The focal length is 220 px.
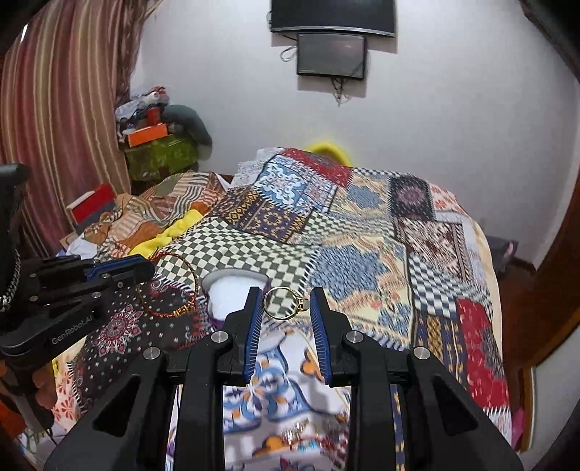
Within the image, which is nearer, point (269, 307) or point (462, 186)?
point (269, 307)

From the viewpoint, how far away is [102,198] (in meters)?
0.881

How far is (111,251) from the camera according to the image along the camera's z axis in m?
0.600

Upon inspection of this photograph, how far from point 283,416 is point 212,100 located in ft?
5.755

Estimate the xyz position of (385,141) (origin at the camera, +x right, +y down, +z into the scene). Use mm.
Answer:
(616, -587, 1144)

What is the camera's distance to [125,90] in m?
1.264

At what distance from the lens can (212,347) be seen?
7.0 cm

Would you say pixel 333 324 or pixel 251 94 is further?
pixel 251 94

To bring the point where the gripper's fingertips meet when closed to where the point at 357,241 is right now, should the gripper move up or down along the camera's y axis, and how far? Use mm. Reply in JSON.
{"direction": "up", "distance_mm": 33}

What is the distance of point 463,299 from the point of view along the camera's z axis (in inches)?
11.01

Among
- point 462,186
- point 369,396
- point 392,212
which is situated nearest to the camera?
point 369,396

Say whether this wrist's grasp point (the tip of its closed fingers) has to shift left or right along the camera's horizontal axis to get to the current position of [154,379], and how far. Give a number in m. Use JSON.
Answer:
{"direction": "left", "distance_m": 0.040}

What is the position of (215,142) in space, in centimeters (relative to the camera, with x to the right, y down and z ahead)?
(-52.0, -74.6, 155.7)

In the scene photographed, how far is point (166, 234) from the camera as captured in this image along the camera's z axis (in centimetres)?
49.5

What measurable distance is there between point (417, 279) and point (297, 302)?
0.699ft

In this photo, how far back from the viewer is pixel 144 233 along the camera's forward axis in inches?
27.18

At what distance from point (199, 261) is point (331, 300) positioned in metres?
0.226

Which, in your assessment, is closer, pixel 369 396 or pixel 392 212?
pixel 369 396

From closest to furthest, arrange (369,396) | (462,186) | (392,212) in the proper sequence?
(369,396) < (392,212) < (462,186)

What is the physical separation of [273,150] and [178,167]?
109.1cm

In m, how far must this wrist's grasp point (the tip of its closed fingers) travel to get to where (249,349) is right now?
0.056

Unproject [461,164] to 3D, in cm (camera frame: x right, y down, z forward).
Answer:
(110.7, -46.4, 99.6)

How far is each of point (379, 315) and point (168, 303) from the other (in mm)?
295

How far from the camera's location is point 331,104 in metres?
1.138

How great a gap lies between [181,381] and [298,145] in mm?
1471

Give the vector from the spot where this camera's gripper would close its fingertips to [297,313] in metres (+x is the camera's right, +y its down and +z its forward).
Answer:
(0.019, 0.062, 0.160)

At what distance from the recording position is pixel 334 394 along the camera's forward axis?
17.0cm
